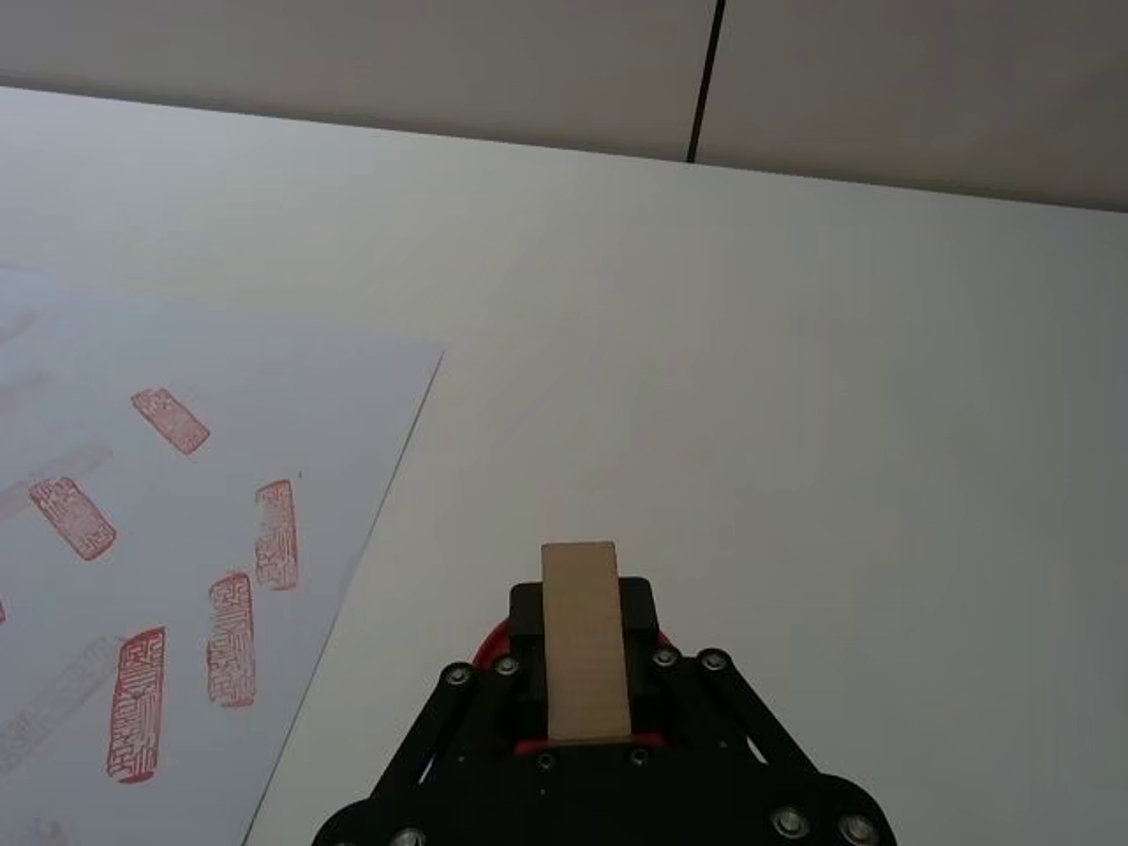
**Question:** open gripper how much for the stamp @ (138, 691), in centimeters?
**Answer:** ~1.3 centimeters

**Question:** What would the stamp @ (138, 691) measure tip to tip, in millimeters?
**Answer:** ~41 millimeters

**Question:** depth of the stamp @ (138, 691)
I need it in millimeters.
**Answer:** ~192 millimeters

